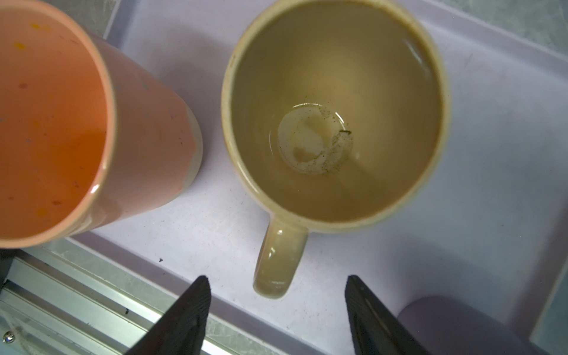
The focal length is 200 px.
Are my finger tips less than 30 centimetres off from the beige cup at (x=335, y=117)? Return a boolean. true
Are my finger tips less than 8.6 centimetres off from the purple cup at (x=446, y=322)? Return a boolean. false
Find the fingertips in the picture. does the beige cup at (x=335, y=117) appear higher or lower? higher
